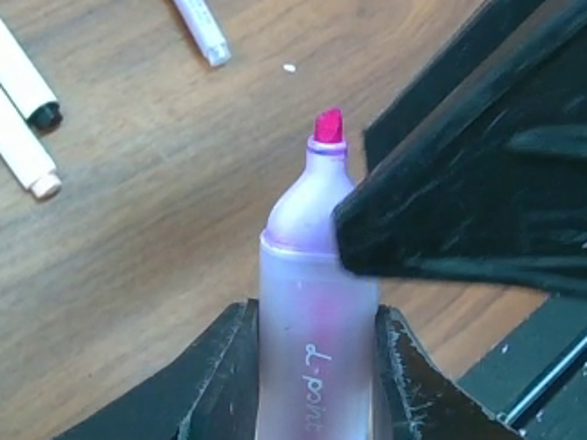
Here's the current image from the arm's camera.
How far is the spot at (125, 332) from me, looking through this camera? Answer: 0.27 metres.
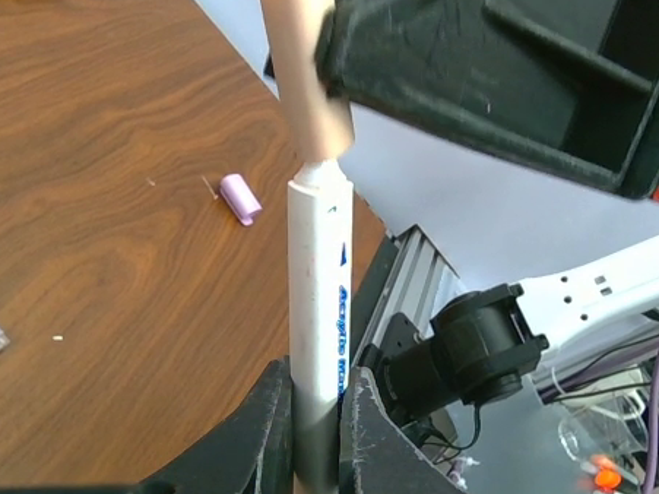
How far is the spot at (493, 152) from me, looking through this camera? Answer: 0.12 metres.
